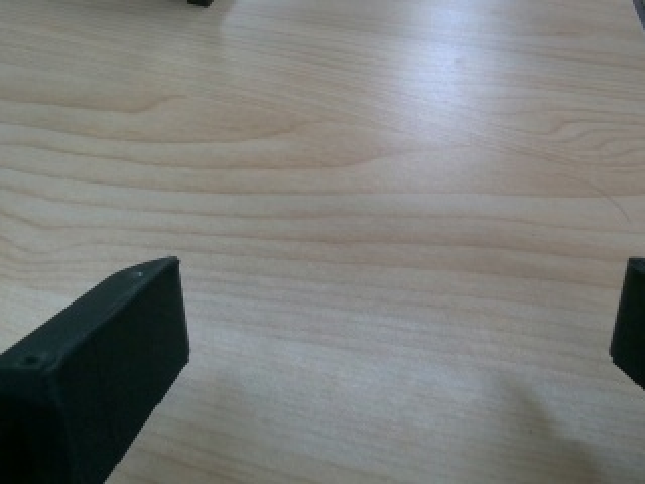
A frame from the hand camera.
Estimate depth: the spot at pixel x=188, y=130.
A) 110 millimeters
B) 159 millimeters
B) 159 millimeters
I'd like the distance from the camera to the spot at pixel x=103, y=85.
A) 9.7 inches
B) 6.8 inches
B) 6.8 inches
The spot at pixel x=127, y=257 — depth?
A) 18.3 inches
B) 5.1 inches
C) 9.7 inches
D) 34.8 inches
B) 5.1 inches
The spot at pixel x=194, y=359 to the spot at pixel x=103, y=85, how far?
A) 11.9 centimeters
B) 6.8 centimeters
A) 11.9 centimeters
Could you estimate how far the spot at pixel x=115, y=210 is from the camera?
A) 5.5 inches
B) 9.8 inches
A) 5.5 inches
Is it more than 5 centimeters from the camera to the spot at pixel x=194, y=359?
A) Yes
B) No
A) Yes
